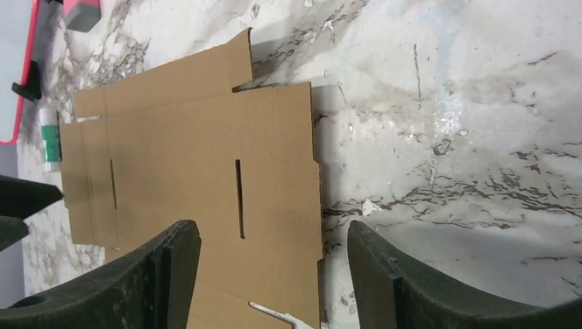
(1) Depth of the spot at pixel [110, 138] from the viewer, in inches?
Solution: 14.1in
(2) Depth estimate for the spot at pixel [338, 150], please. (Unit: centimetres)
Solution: 18.9cm
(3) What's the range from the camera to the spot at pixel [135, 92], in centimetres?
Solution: 31.8cm
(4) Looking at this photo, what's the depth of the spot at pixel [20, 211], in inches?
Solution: 12.4in
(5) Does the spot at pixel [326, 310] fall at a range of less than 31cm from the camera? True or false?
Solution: true
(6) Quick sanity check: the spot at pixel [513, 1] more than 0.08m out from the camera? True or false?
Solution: true
